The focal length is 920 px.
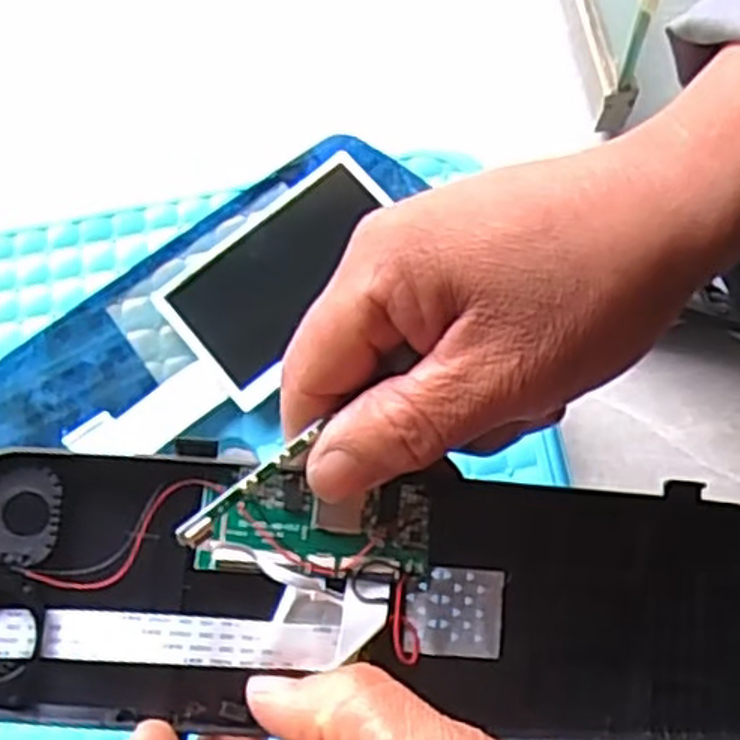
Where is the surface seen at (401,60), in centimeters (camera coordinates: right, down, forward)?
(5.2, -50.4, 150.3)

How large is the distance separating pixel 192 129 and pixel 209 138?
0.044m

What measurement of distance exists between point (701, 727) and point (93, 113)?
146.8 cm

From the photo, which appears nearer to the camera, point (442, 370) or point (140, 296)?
point (442, 370)

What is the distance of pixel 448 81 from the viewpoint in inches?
53.05

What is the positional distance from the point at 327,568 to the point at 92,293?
0.199m

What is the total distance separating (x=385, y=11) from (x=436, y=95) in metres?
0.160

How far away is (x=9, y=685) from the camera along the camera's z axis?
0.817ft

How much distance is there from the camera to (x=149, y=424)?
375mm

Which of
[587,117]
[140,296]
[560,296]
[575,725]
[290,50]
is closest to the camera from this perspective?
[560,296]

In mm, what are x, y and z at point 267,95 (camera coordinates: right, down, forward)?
(-167, -451, 1520)

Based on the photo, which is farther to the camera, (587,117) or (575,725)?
(587,117)

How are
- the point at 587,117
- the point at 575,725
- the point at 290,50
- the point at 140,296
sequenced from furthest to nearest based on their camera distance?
the point at 290,50 > the point at 587,117 > the point at 140,296 > the point at 575,725

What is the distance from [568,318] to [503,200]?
3.6cm

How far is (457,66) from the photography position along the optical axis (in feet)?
4.322

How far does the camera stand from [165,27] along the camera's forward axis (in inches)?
56.02

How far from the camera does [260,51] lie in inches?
58.35

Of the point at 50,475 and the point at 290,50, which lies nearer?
the point at 50,475

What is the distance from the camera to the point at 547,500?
0.281m

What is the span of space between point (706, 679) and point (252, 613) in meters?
0.142

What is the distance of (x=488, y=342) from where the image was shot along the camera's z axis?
0.787 ft

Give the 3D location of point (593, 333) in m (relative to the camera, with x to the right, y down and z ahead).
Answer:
(0.059, -0.009, 0.241)

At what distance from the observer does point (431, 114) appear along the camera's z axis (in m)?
1.419
